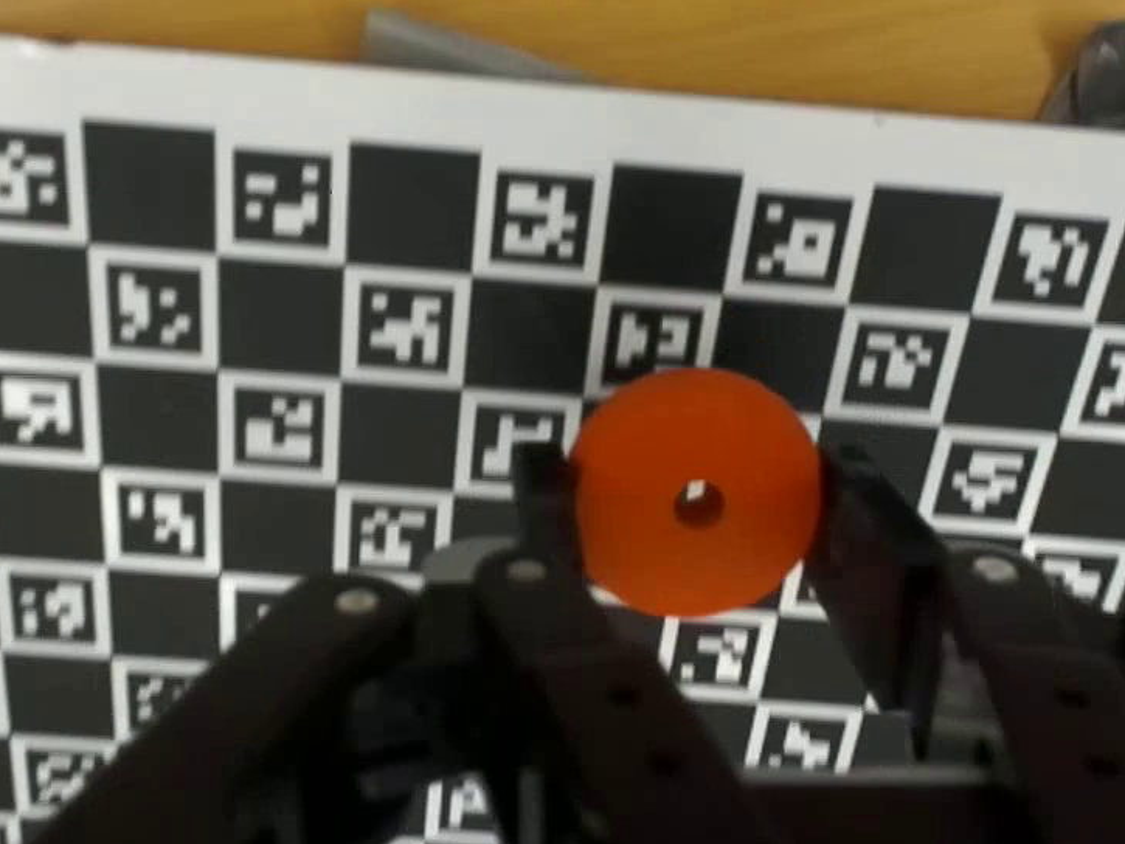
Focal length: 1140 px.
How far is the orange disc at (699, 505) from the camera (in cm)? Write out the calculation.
True span: about 3.4 cm
Edge pixels: (689, 370), (707, 613)
Apparent span = sqrt((707 - 689)^2 + (613 - 370)^2) = 244 px
Distance from the camera = focal length * true span / apparent span = 1140 * 3.4 / 244 = 15.9 cm
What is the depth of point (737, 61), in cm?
18.6
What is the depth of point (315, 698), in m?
0.102
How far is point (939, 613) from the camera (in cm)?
12.3
